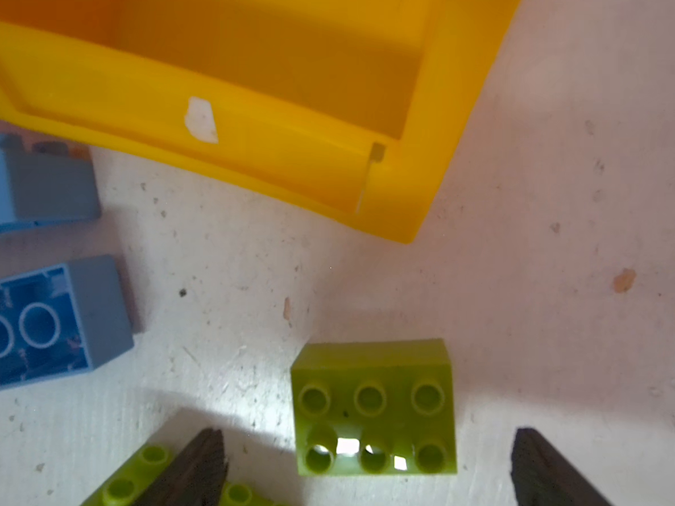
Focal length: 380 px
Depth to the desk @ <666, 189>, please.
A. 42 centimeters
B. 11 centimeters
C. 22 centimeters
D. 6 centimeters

B

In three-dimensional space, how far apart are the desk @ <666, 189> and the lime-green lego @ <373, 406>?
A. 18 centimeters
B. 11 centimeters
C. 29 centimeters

B

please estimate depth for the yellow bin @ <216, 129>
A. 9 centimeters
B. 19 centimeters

A

